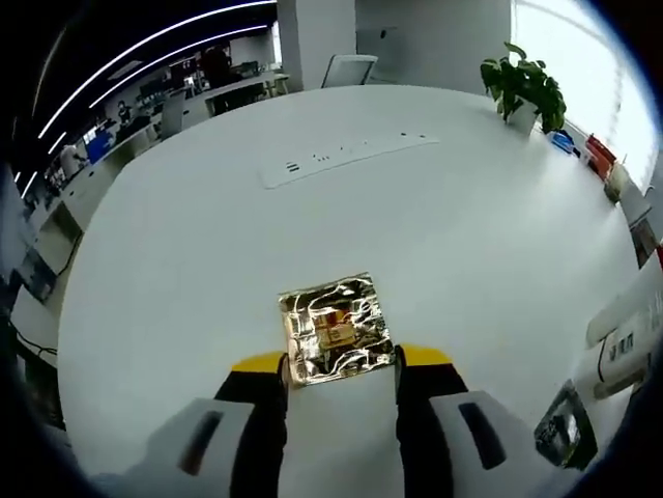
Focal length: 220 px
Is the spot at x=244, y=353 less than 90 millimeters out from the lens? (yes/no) No
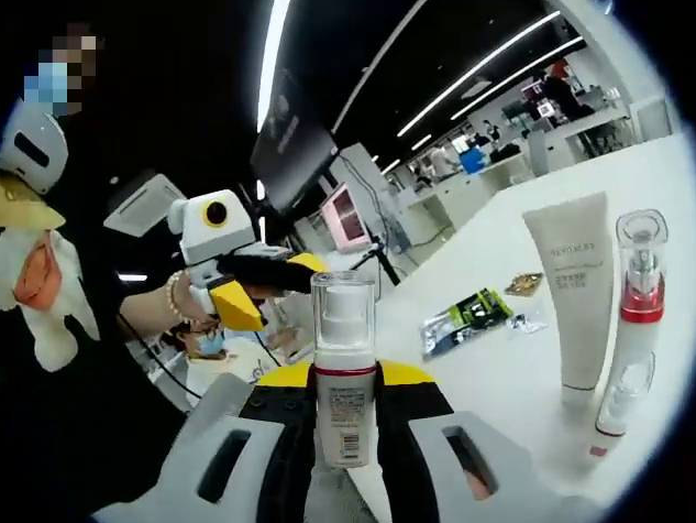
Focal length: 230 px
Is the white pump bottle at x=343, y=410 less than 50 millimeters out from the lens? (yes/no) No
